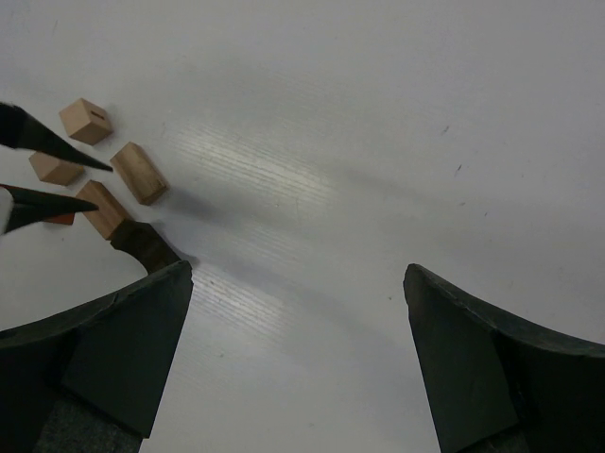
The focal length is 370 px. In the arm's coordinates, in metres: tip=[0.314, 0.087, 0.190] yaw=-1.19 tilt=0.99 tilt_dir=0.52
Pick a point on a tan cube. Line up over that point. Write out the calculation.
Tan cube: at (85, 120)
Spot straight below the gripper: (350, 266)
Gap right in the picture ≈ -0.250 m
Gap up in the picture ≈ 0.141 m
Picture right, in the arm's axes = (cos(yaw), sin(yaw)) = (cos(-1.19), sin(-1.19)) = (0.372, -0.928)
Picture up, in the arm's axes = (-sin(yaw), cos(yaw)) = (0.928, 0.372)
Move = gap right * picture right + gap up * picture up = -0.250 * (0.372, -0.928) + 0.141 * (0.928, 0.372) = (0.038, 0.284) m
New position = tip + move = (0.314, 0.087) + (0.038, 0.284) = (0.352, 0.371) m
Length of the move = sqrt(0.038^2 + 0.284^2) = 0.287 m
Lined up to begin with (within 0.02 m)? 0.287 >= 0.02, so no
